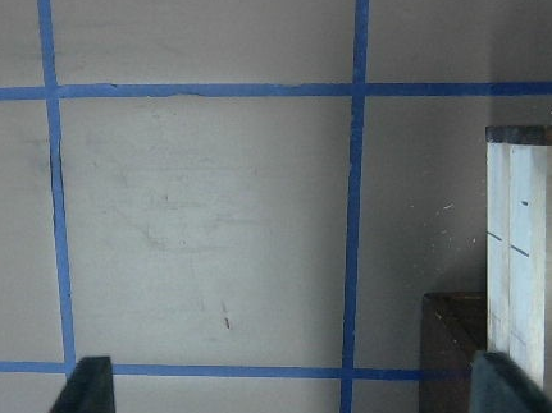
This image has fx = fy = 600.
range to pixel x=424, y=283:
49.6 centimetres
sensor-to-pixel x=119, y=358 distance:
51.2 centimetres
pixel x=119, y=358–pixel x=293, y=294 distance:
16.2 centimetres
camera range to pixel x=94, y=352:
51.1 centimetres
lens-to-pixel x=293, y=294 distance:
49.9 centimetres
